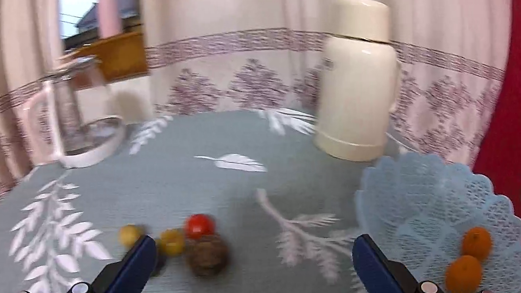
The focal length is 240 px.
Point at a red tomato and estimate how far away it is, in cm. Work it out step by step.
Location: (198, 225)
Endpoints: (184, 226), (214, 226)
Size in the image = 214 − 184 = 30 px
Physical size ≈ 3.0 cm
Distance = focal length × physical size ÷ size in the image = 240 × 3.0 ÷ 30 = 24.0 cm
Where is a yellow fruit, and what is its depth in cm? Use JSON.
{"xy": [172, 239], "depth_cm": 22.0}
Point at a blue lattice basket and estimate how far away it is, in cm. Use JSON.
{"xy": [416, 203], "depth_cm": 24.9}
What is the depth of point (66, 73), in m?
0.300
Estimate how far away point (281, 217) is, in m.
0.261
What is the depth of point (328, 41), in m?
0.311
